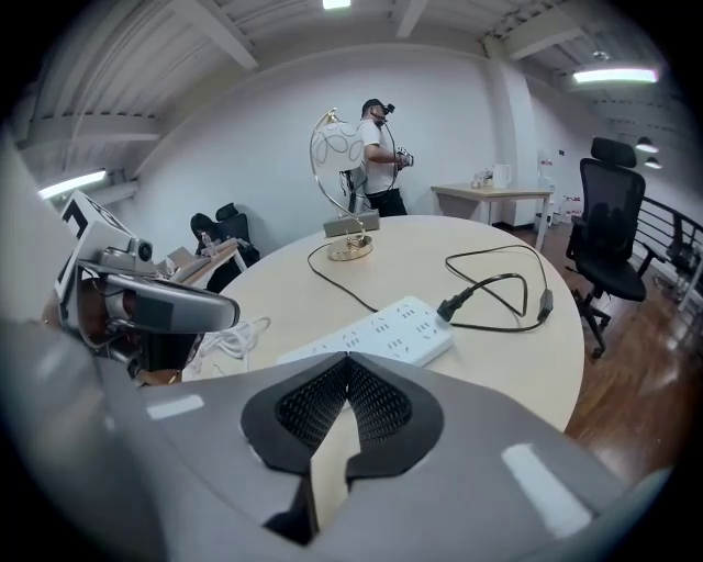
Which is closer to where the photo was taken from, the point at <493, 263> or the point at <298, 171>?
(a) the point at <493, 263>
(b) the point at <298, 171>
a
What depth would a depth sensor at the camera report for the point at <425, 149>?
(a) 8.4 feet
(b) 5.1 feet
b
Of the point at <439, 145> and the point at <397, 251>, which sits deeper in the scene?
(a) the point at <397, 251>
(b) the point at <439, 145>
b
Work out how far the point at <221, 211> is from the camera's viewpoint.
(a) 8.1 feet
(b) 5.2 feet
b
I'd like the distance from the camera to the point at <296, 217>.
(a) 8.9 feet
(b) 19.4 feet
(c) 6.0 feet
(d) 13.1 feet
c
How far does the point at <298, 171> sit from the point at <397, 251>?
(a) 5.7 feet
(b) 3.9 feet
(c) 2.6 feet
(d) 1.7 feet
a
